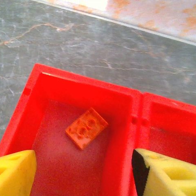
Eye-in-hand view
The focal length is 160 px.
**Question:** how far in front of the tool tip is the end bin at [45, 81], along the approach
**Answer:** 0.100 m.

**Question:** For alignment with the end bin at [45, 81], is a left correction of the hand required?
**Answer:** yes

